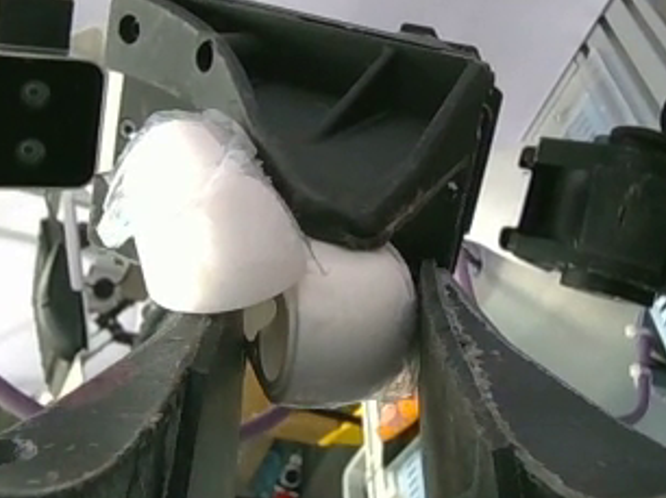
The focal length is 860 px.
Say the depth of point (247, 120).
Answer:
Looks like 16.9 cm.
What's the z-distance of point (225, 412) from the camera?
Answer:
8.7 cm from the camera.
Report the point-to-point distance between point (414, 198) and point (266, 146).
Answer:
About 3.0 cm.
